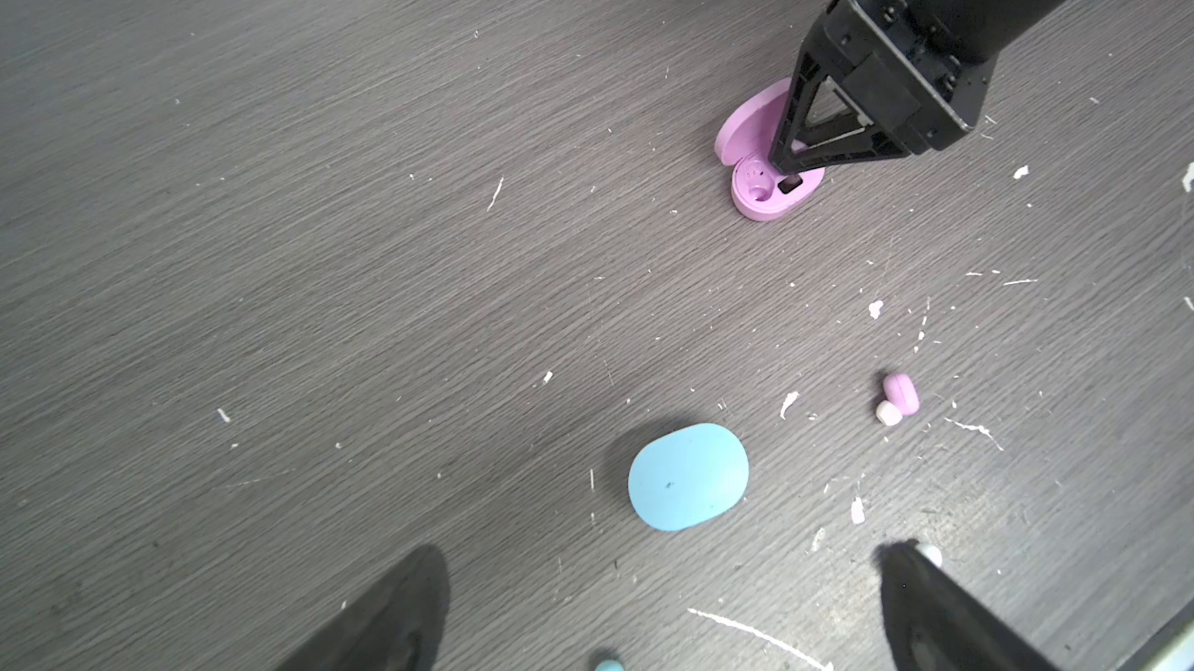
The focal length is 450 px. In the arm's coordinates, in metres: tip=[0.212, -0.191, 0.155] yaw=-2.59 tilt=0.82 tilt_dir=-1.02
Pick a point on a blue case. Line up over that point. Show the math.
Blue case: at (688, 476)
Where the gripper would land: (655, 530)
Error right in the picture ≈ 0.016 m
Error up in the picture ≈ 0.022 m
Picture right, in the arm's axes = (cos(yaw), sin(yaw)) = (cos(-2.59), sin(-2.59)) = (-0.852, -0.524)
Picture up, in the arm's axes = (-sin(yaw), cos(yaw)) = (0.524, -0.852)
Move = error right × picture right + error up × picture up = 0.016 × (-0.852, -0.524) + 0.022 × (0.524, -0.852) = (-0.002, -0.027) m
Target = tip + move = (0.212, -0.191) + (-0.002, -0.027) = (0.210, -0.218) m
Distance to move = √((-0.002)² + (-0.027)²) = 0.027 m
Lined up to begin with (within 0.02 m)? 0.027 ≥ 0.02, so no
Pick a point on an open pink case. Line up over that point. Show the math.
Open pink case: at (759, 202)
Where the gripper would land: (655, 530)
Error right in the picture ≈ 0.062 m
Error up in the picture ≈ 0.165 m
Picture right, in the arm's axes = (cos(yaw), sin(yaw)) = (cos(-2.59), sin(-2.59)) = (-0.852, -0.524)
Picture up, in the arm's axes = (-sin(yaw), cos(yaw)) = (0.524, -0.852)
Move = error right × picture right + error up × picture up = 0.062 × (-0.852, -0.524) + 0.165 × (0.524, -0.852) = (0.034, -0.173) m
Target = tip + move = (0.212, -0.191) + (0.034, -0.173) = (0.246, -0.364) m
Distance to move = √(0.034² + (-0.173)²) = 0.176 m
Lined up to begin with (within 0.02 m)? 0.176 ≥ 0.02, so no
